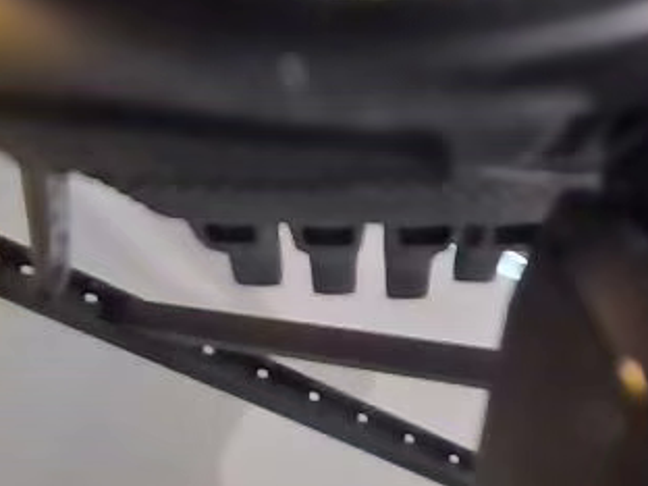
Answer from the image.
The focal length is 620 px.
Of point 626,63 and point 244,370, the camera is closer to point 626,63.
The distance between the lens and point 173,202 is 7.1 cm.
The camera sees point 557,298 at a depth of 5.7 cm.
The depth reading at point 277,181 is 6.3 cm.
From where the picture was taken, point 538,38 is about 4.8 cm away.
